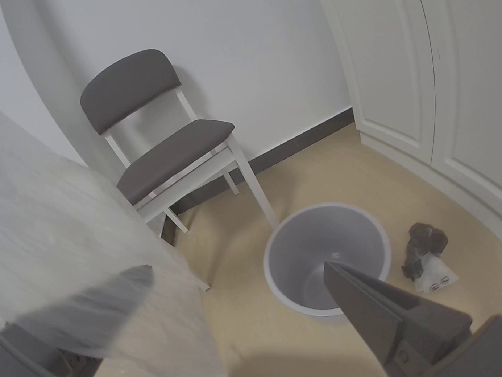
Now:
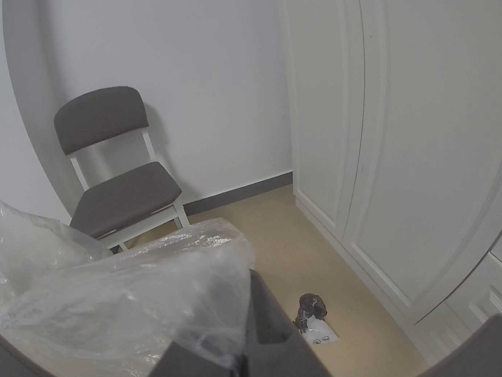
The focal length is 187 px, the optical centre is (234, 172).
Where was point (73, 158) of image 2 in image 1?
[108, 136]
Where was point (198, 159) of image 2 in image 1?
[243, 113]
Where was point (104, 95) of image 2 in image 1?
[128, 62]
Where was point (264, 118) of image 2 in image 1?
[304, 53]
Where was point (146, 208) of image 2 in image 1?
[197, 150]
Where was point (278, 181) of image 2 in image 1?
[337, 122]
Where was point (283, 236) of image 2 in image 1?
[358, 176]
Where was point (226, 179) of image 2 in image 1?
[278, 131]
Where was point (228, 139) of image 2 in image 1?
[270, 83]
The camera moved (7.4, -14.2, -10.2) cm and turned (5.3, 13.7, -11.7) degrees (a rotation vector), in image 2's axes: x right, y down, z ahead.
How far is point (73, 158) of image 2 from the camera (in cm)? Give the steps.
Same point in image 1: (108, 136)
Lens distortion: too large to triangulate
Depth: about 63.5 cm
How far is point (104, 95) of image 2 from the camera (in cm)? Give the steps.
Same point in image 1: (128, 62)
Lens distortion: too large to triangulate
Depth: about 62.5 cm
